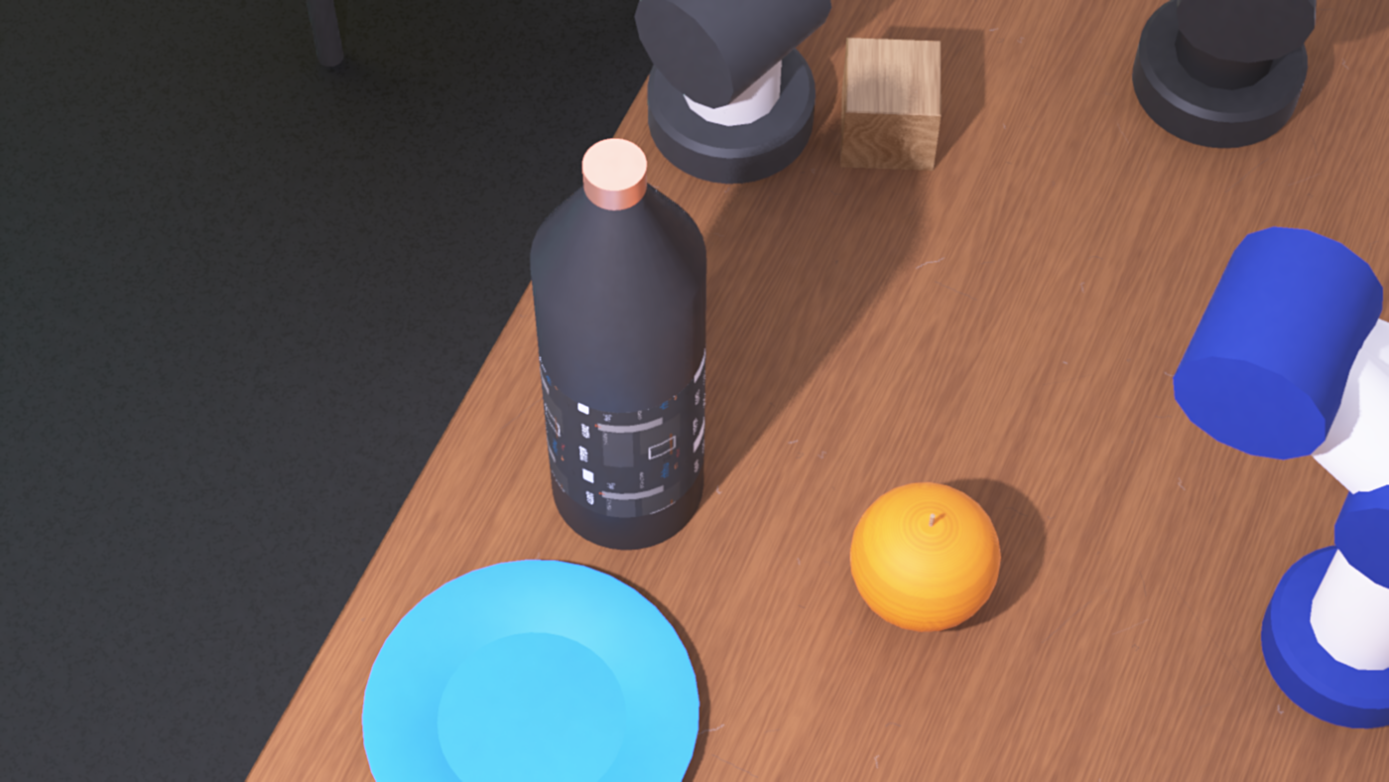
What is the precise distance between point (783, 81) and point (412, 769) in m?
0.49

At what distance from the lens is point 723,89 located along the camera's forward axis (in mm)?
1443

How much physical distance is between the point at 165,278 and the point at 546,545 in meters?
1.21

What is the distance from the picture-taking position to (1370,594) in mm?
1261

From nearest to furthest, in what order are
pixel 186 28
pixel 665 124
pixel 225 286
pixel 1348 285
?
pixel 1348 285 → pixel 665 124 → pixel 225 286 → pixel 186 28

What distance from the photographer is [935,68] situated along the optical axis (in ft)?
4.94

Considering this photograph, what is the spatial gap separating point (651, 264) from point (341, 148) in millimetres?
1454

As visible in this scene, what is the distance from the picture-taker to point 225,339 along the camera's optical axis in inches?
96.94

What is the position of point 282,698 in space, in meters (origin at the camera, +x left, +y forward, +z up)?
(0.379, 2.264, -0.283)

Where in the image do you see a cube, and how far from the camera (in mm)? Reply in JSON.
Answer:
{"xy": [890, 103], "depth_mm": 1492}

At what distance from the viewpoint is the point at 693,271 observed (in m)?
1.21

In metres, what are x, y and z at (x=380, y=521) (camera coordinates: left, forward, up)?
(0.301, 2.358, -0.125)

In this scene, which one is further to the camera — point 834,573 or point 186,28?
point 186,28

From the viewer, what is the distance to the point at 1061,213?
4.989 ft

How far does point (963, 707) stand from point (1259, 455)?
9.93 inches

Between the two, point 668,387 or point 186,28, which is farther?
point 186,28

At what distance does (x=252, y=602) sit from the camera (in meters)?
2.31

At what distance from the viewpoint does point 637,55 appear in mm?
2649
